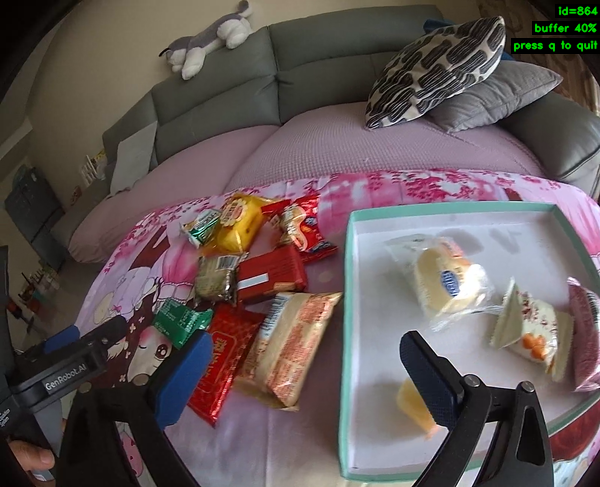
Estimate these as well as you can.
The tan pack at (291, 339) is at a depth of 6.1 inches.
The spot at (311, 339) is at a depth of 6.1 inches.
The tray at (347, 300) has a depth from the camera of 6.6 inches.
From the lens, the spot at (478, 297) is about 4.9 inches away.
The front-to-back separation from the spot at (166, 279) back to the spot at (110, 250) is 17.9 inches.
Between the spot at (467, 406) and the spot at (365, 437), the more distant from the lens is the spot at (365, 437).
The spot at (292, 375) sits 5.7 inches from the camera.
